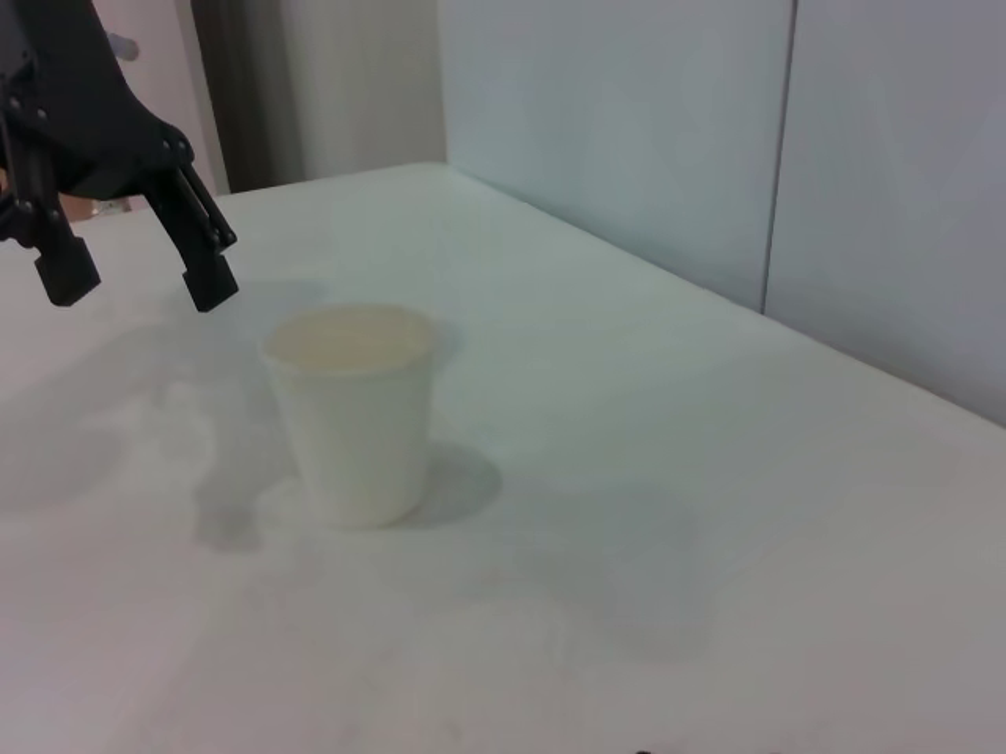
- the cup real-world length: 10.1 centimeters.
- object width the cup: 6.0 centimeters.
